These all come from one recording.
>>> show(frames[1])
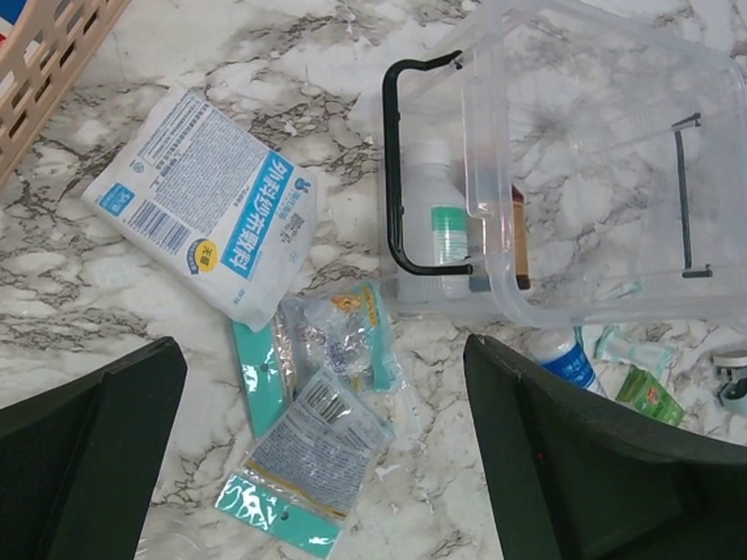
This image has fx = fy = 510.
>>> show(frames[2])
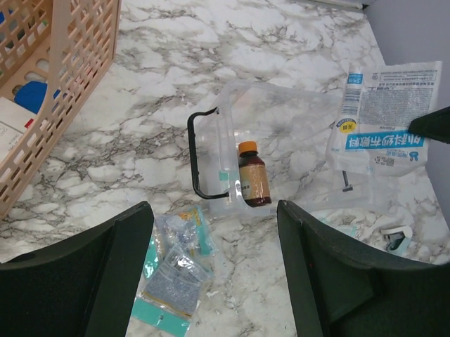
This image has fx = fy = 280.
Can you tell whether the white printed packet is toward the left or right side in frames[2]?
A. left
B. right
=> B.
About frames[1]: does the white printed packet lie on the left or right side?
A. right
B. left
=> B.
